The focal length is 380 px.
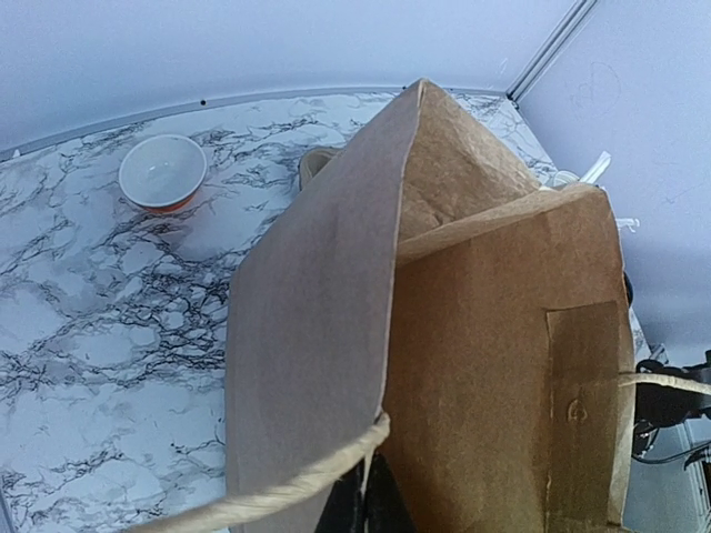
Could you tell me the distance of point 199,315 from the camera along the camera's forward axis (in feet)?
1.371

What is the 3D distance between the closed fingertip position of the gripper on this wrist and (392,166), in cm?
8.2

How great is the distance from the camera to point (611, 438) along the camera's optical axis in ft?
0.473

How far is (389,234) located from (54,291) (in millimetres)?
485

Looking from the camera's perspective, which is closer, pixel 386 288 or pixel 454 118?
pixel 386 288

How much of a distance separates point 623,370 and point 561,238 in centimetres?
7.3

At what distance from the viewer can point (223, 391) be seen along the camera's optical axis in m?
0.388

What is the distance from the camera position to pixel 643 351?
63.3 cm

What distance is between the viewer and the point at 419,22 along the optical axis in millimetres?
574

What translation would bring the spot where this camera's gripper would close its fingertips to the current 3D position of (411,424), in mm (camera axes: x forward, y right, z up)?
(131, 30, -43)

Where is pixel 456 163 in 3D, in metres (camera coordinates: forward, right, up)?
(0.144, 0.038, 0.044)

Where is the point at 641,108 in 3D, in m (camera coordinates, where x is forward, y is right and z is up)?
(0.587, 0.589, 0.349)

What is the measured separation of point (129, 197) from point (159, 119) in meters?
0.201

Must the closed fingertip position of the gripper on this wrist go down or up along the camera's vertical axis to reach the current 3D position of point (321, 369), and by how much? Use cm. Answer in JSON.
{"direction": "up", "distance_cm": 2.3}

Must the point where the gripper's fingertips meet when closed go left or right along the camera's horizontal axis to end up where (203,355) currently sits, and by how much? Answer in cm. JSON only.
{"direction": "left", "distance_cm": 18.4}

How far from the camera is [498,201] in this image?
0.165 m

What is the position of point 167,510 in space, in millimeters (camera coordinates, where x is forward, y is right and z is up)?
(318, -214, -260)

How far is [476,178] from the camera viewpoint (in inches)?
5.95

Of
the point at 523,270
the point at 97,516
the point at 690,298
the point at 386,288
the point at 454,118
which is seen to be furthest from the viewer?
the point at 690,298

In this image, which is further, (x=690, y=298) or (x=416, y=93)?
(x=690, y=298)

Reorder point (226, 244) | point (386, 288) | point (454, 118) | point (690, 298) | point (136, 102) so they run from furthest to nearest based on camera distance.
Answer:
1. point (690, 298)
2. point (136, 102)
3. point (226, 244)
4. point (454, 118)
5. point (386, 288)

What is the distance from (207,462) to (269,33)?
0.604m

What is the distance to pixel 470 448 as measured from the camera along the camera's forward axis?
19.5 centimetres

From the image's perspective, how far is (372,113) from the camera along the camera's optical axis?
25.30 inches

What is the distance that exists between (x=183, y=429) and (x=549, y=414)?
1.202ft

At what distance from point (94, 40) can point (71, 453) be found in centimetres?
53.5

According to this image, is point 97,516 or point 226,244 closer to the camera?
point 97,516
